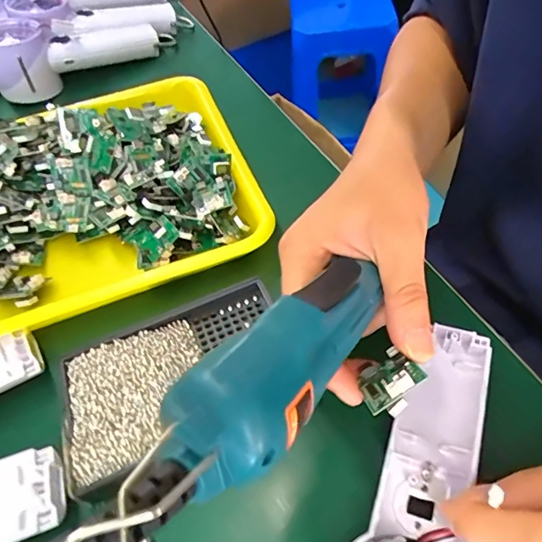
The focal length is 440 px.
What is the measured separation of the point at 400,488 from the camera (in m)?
0.204

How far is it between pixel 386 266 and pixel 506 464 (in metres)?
0.132

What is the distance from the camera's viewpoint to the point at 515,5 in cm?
24.8

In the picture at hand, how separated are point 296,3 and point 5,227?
1.136m

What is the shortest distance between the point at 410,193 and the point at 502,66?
0.388 ft

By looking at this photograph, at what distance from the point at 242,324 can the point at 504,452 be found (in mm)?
174

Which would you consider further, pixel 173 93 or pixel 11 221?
pixel 173 93

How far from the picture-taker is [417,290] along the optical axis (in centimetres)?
20.0

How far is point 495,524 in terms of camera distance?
0.145m

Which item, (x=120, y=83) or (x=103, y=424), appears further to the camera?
(x=120, y=83)

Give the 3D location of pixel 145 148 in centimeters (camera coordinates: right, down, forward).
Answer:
(-9.9, -9.6, 37.1)

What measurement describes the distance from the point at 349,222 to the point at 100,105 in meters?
0.330

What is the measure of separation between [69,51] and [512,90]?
1.464ft

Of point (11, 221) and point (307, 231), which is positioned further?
point (11, 221)

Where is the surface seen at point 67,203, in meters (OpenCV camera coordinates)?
(-0.156, -0.051, 0.360)

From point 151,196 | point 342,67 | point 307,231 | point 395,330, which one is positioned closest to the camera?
point 395,330

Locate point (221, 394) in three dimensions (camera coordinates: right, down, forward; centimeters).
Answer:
(-1.3, 3.3, 11.4)

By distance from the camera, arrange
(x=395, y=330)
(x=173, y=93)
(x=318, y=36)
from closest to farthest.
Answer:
1. (x=395, y=330)
2. (x=173, y=93)
3. (x=318, y=36)

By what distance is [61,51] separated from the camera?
0.497 m

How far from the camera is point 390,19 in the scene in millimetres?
1121

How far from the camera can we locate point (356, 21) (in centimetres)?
113.4

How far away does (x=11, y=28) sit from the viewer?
0.493m

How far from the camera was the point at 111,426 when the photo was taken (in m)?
0.246
